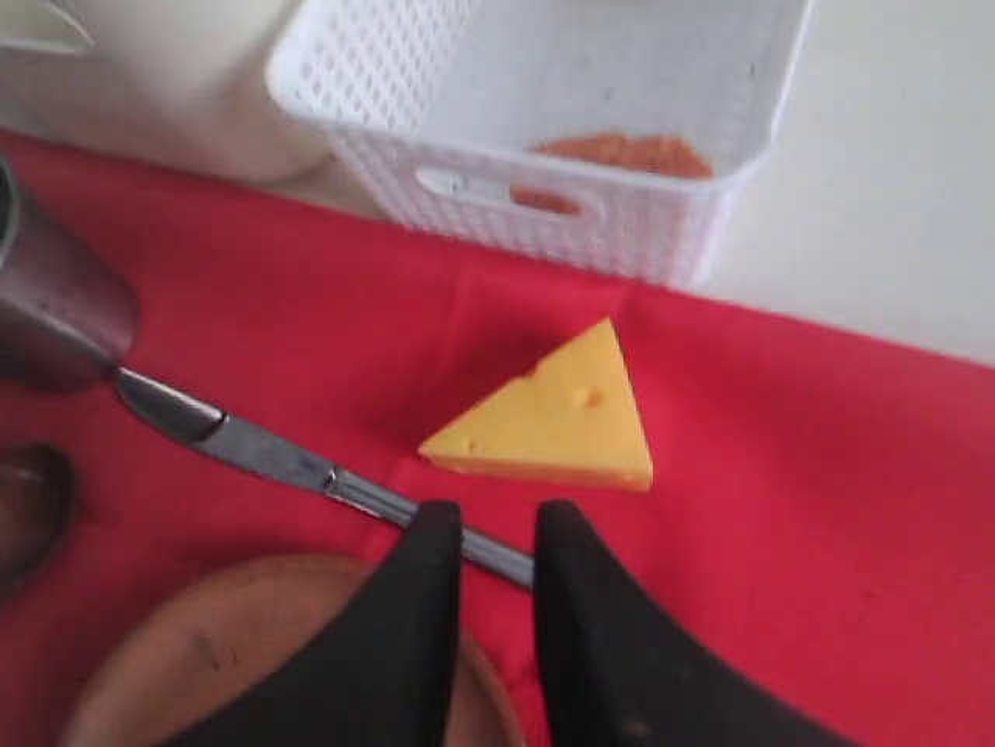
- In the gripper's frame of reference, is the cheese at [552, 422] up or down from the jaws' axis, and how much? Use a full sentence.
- The up/down offset of the cheese at [552, 422] from the tool axis, in the tool frame, is 0.028 m down.
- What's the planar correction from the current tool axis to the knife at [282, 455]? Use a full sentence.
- The alignment correction needed for the knife at [282, 455] in gripper coordinates is 0.075 m left and 0.058 m down.
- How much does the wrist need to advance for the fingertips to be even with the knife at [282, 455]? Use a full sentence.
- The gripper's remaining advance to be level with the knife at [282, 455] is 0.141 m.
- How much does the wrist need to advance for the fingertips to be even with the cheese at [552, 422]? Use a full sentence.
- The gripper's remaining advance to be level with the cheese at [552, 422] is 0.104 m.
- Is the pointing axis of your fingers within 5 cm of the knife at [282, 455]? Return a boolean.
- False
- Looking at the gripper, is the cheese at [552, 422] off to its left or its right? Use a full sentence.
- To center on the cheese at [552, 422], the arm must translate right.
